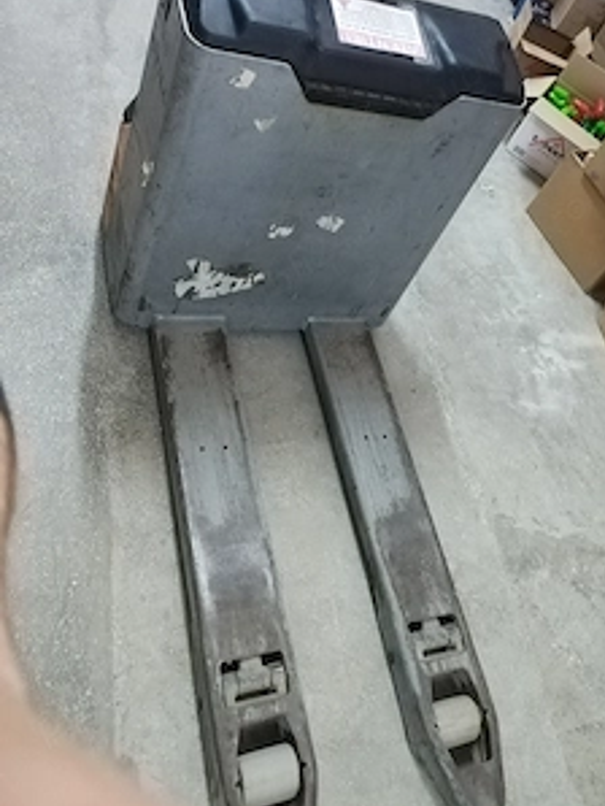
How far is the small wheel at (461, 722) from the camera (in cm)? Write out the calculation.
Edges: (453, 696), (466, 745)
True size ~ 10.1 cm
Size in the image = sqrt((466 - 453)**2 + (745 - 696)**2) = 51 px
Focal length ~ 810 px
Distance = focal length * true size / size in the image = 810 * 10.1 / 51 = 160.4 cm
